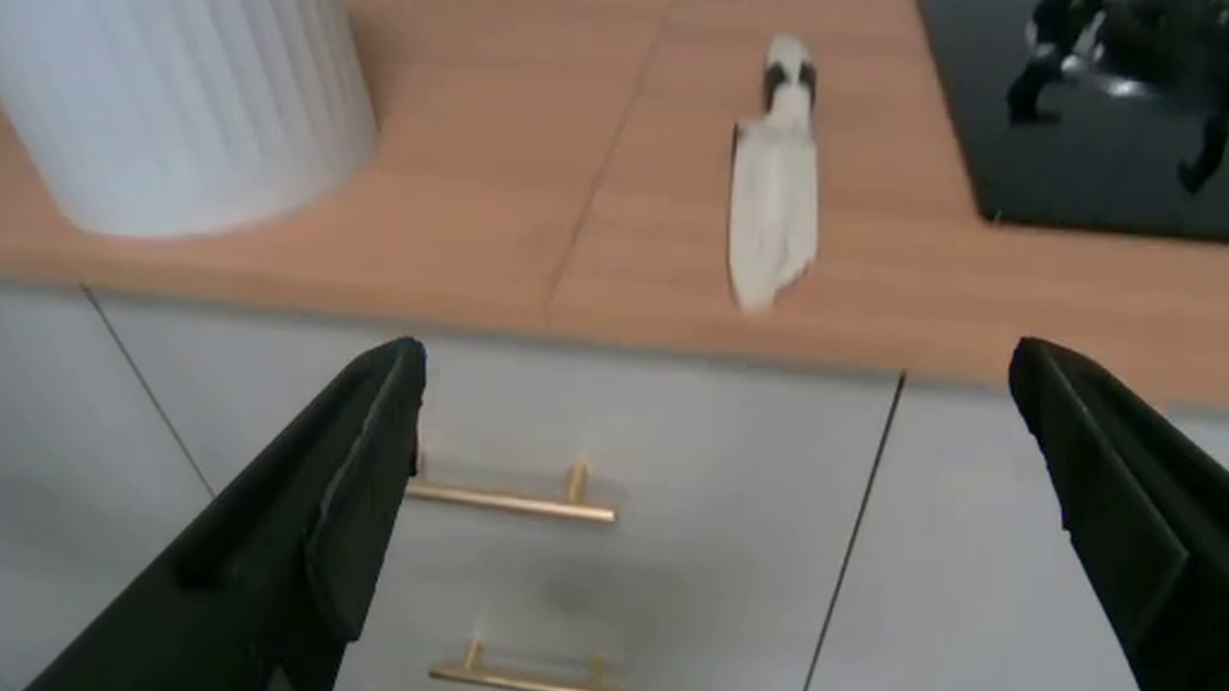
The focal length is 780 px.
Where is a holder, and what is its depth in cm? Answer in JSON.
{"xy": [156, 68], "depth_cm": 31.0}
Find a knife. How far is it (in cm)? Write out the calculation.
Position in the image: (775, 173)
Edges: (732, 173), (818, 173)
Apparent span = 818 - 732 = 86 px
True span ≈ 4.2 cm
Depth = focal length × true span / apparent span = 780 × 4.2 / 86 = 38.1 cm
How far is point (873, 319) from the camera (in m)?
0.331
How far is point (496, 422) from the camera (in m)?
0.419
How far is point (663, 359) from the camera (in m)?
0.364
